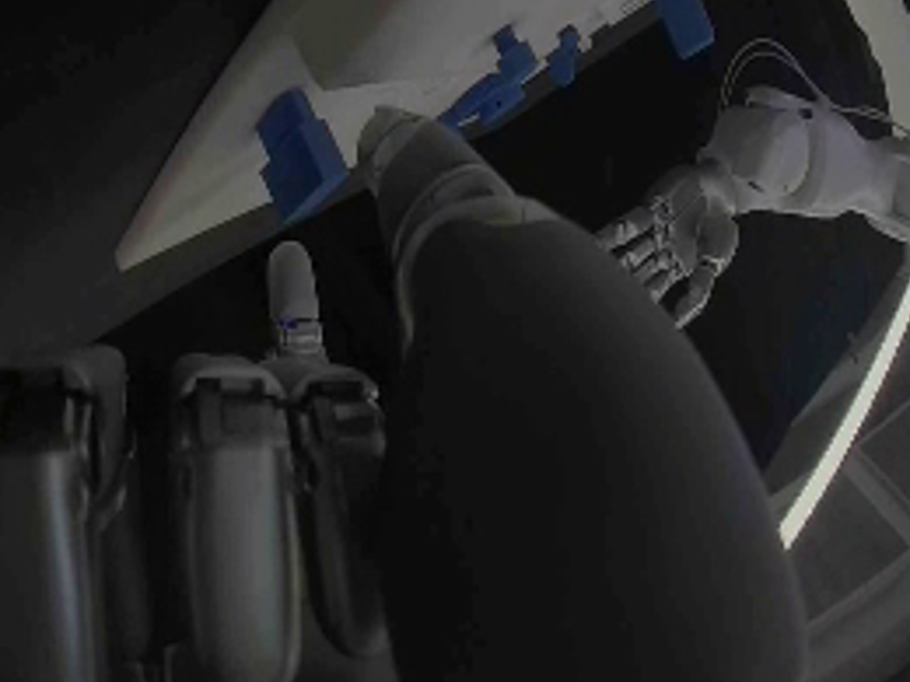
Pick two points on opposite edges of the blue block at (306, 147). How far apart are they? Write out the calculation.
Physical size ≈ 2.2 cm
Edge pixels: (263, 170), (332, 135)
Size in the image = sqrt((332 - 263)^2 + (170 - 135)^2) = 77 px
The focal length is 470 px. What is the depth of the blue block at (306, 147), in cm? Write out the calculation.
Depth = focal length * physical size / size in the image = 470 * 2.2 / 77 = 13.4 cm
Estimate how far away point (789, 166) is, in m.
0.466
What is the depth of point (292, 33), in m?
0.093
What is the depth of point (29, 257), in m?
0.110
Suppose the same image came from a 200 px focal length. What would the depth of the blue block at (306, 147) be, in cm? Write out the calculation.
Depth = focal length * physical size / size in the image = 200 * 2.2 / 77 = 5.7 cm
